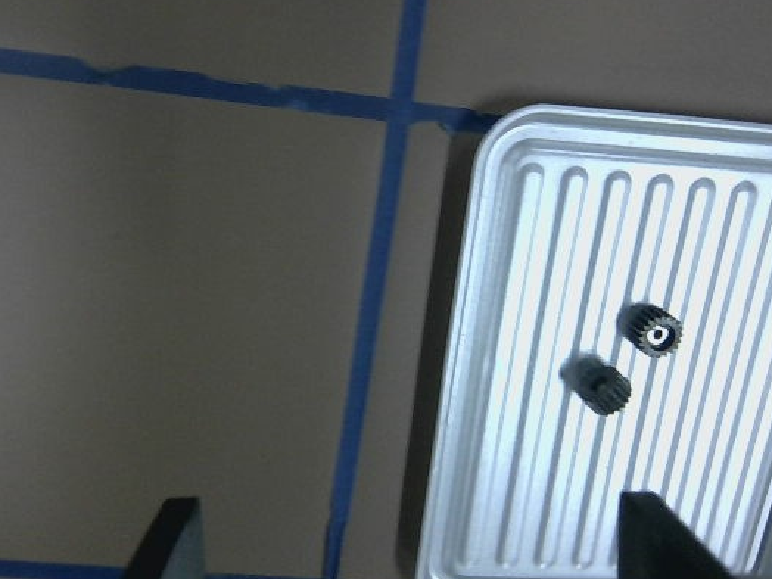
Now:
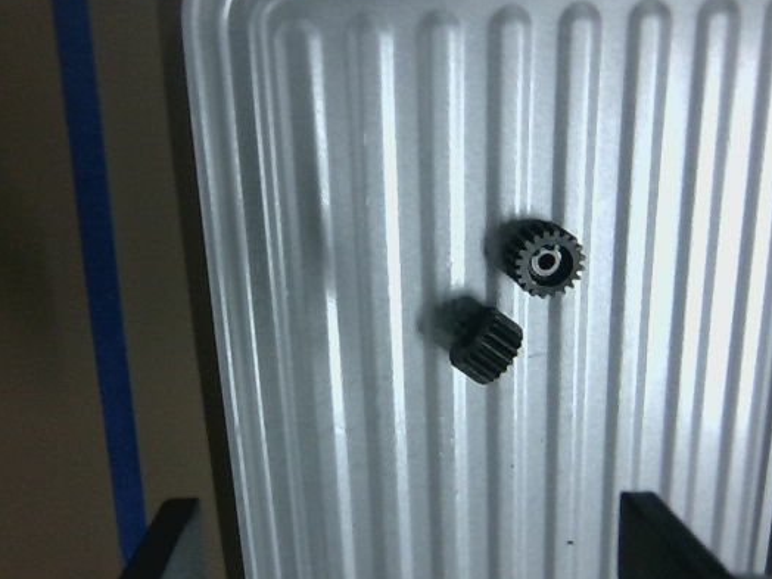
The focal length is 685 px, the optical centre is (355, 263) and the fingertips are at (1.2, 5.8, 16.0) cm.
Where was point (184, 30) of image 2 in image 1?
[474, 165]
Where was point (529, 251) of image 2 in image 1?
[650, 326]
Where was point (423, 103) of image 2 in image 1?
[598, 224]
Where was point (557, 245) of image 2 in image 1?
[668, 325]
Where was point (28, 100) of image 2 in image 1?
[355, 189]
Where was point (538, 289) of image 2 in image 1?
[650, 352]
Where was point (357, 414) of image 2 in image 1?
[512, 418]
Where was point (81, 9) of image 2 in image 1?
[402, 139]
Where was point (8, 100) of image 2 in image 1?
[342, 188]
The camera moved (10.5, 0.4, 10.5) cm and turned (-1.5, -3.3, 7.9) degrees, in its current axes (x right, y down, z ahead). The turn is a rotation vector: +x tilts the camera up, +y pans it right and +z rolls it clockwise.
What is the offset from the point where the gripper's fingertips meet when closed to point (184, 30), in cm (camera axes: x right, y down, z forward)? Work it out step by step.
Same point in image 1: (474, 165)
Lens distortion: small
Corrected for the turn = (474, 165) rotated by (1.5, 3.3, -7.9) degrees = (499, 127)
Shift in x = 499 - 184 = 315 px
Pixels from centre = 499 - 355 = 144 px
Depth = (focal length · move right - pixels from centre · move ahead) / shift = (685 · 10.5 - 144 · 10.5) / 315 = (7192.5 - 1512) / 315 = 5680.5 / 315 = 18.0 cm
Right of the camera = (x - centre x) · depth / focal length = (184 - 355) · 18.0 / 685 = -4.5 cm
Down from the camera = (y - centre y) · depth / focal length = (30 - 263) · 18.0 / 685 = -6.1 cm
Offset = (right, down, depth) - fingertips = (-4.5, -6.1, 18.0) - (1.2, 5.8, 16.0) = (-5.7, -11.9, 2.0) cm
If I closed now, would that point be between the fingertips? no
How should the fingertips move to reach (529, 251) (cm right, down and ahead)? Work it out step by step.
Same point in image 1: (650, 326)
Lens distortion: small
Corrected for the turn = (650, 326) rotated by (1.5, 3.3, -7.9) degrees = (702, 265)
Shift in x = 702 - 529 = 173 px
Pixels from centre = 702 - 355 = 347 px
Depth = (focal length · move right - pixels from centre · move ahead) / shift = (685 · 10.5 - 347 · 10.5) / 173 = (7192.5 - 3643.5) / 173 = 3549 / 173 = 20.5 cm
Right of the camera = (x - centre x) · depth / focal length = (529 - 355) · 20.5 / 685 = 5.2 cm
Down from the camera = (y - centre y) · depth / focal length = (251 - 263) · 20.5 / 685 = -0.4 cm
Offset = (right, down, depth) - fingertips = (5.2, -0.4, 20.5) - (1.2, 5.8, 16.0) = (4.0, -6.2, 4.5) cm
If I closed now, would that point be between the fingertips? no
